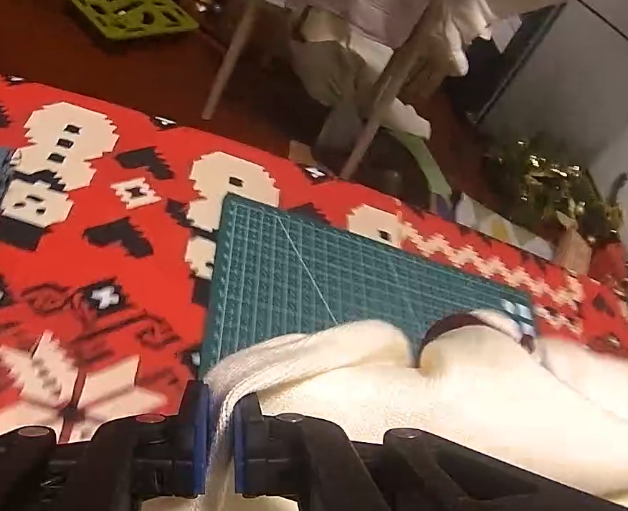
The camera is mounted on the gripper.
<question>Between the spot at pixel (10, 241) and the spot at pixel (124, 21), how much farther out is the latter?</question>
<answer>0.96m</answer>
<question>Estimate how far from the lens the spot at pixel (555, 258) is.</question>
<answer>1.46m</answer>
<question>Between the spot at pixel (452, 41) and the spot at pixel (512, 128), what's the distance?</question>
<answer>0.86m</answer>
